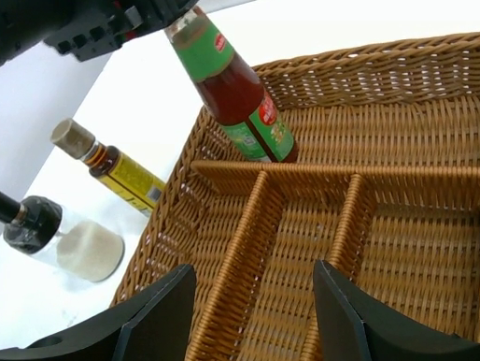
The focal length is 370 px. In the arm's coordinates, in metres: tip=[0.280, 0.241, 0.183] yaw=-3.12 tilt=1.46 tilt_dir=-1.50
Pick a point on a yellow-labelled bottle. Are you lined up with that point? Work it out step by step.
Yellow-labelled bottle: pixel (128, 179)
Spot straight below the gripper: (356, 352)
Offset right in the picture ≈ -0.184 m
Offset up in the picture ≈ 0.173 m
Picture right, in the arm's axes = (cos(yaw), sin(yaw)) = (cos(-3.12), sin(-3.12)) = (-1.000, -0.022)
Picture up, in the arm's axes = (-sin(yaw), cos(yaw)) = (0.022, -1.000)
Move = offset right · picture right + offset up · picture up = -0.184 · (-1.000, -0.022) + 0.173 · (0.022, -1.000) = (0.188, -0.169) m
New position = tip + move = (0.280, 0.241) + (0.188, -0.169) = (0.468, 0.072) m
Distance to move = √(0.188² + (-0.169)²) = 0.253 m
Lined up (within 0.02 m)? 0.253 ≥ 0.02, so no
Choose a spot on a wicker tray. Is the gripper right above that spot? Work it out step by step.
Wicker tray: pixel (404, 190)
Spot straight below the gripper: (356, 352)
Offset right in the picture ≈ 0.060 m
Offset up in the picture ≈ 0.103 m
Picture right, in the arm's axes = (cos(yaw), sin(yaw)) = (cos(-3.12), sin(-3.12)) = (-1.000, -0.022)
Picture up, in the arm's axes = (-sin(yaw), cos(yaw)) = (0.022, -1.000)
Move = offset right · picture right + offset up · picture up = 0.060 · (-1.000, -0.022) + 0.103 · (0.022, -1.000) = (-0.058, -0.104) m
New position = tip + move = (0.280, 0.241) + (-0.058, -0.104) = (0.222, 0.137) m
Distance to move = √((-0.058)² + (-0.104)²) = 0.119 m
Lined up (within 0.02 m)? 0.119 ≥ 0.02, so no
